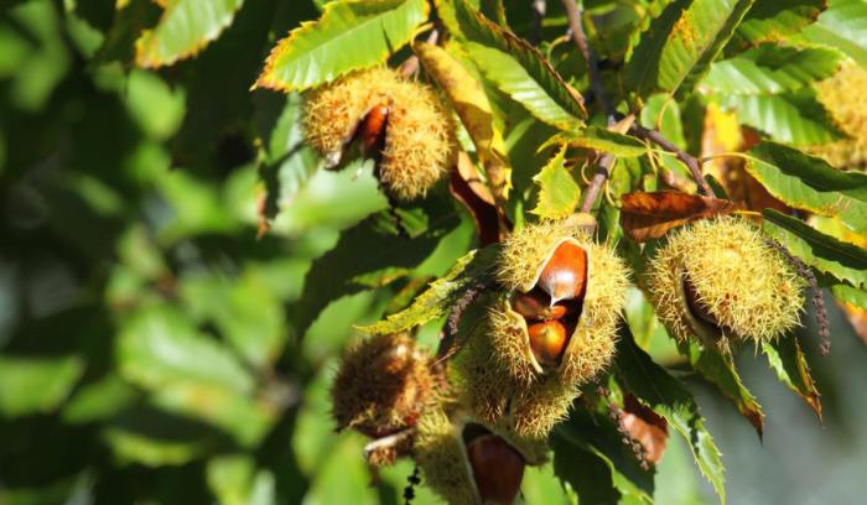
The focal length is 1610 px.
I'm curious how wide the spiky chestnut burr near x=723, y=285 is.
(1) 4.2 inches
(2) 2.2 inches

2

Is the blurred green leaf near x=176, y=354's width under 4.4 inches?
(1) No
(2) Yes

2

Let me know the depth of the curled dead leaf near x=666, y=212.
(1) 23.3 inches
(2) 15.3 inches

1

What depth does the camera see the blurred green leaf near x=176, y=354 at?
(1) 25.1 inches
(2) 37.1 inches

2

